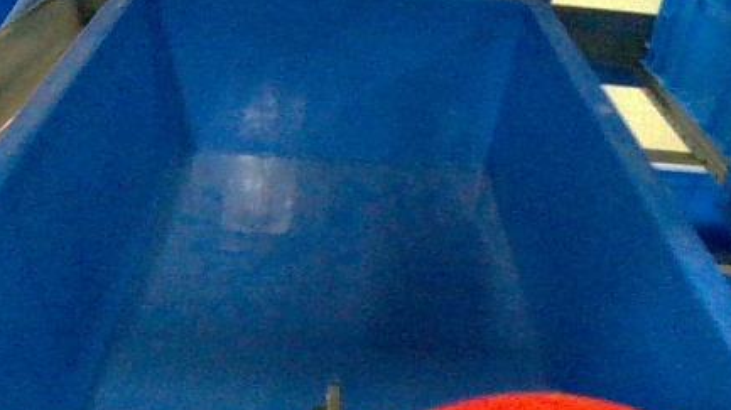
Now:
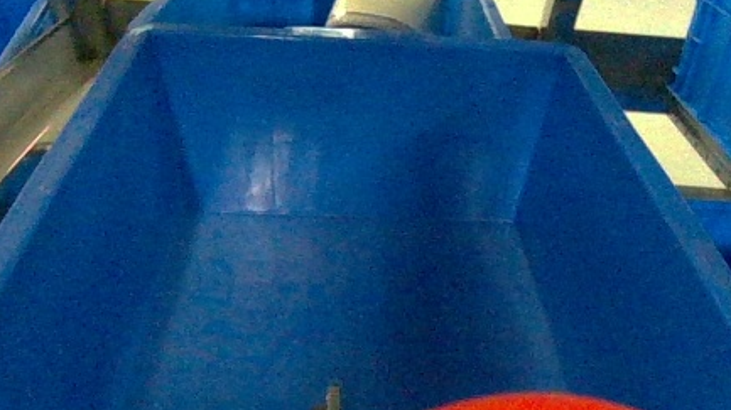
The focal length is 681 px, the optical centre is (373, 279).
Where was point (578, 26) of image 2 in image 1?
[555, 0]
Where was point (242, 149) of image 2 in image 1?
[233, 89]
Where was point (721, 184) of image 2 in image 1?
[686, 148]
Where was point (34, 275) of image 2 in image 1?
[46, 156]
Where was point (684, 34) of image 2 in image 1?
[656, 10]
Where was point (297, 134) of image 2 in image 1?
[285, 76]
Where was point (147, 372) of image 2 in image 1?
[142, 279]
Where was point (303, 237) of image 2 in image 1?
[288, 174]
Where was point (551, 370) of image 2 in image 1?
[511, 287]
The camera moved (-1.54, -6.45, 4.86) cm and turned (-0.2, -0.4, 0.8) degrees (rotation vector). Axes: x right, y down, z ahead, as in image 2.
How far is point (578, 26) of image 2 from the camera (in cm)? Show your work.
In image 1: (555, 0)
Lens distortion: small
Without the rotation = (555, 0) rotated by (0.2, 0.4, -0.8) degrees = (556, -6)
Shift in y = -6 - 26 = -32 px
Pixels from centre = -6 - 279 = -285 px
Depth = (focal length × move down - pixels from centre × move ahead) / shift = (681 × (-6.45) - (-285) × 4.86) / (-32) = (-4392.45 - (-1385.1)) / (-32) = -3007.35 / (-32) = 94.0 cm
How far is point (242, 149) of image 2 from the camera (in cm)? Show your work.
In image 1: (233, 89)
Lens distortion: small
Without the rotation = (233, 89) rotated by (0.2, 0.4, -0.8) degrees = (235, 89)
Shift in y = 89 - 149 = -60 px
Pixels from centre = 89 - 279 = -190 px
Depth = (focal length × move down - pixels from centre × move ahead) / shift = (681 × (-6.45) - (-190) × 4.86) / (-60) = (-4392.45 - (-923.4)) / (-60) = -3469.05 / (-60) = 57.8 cm
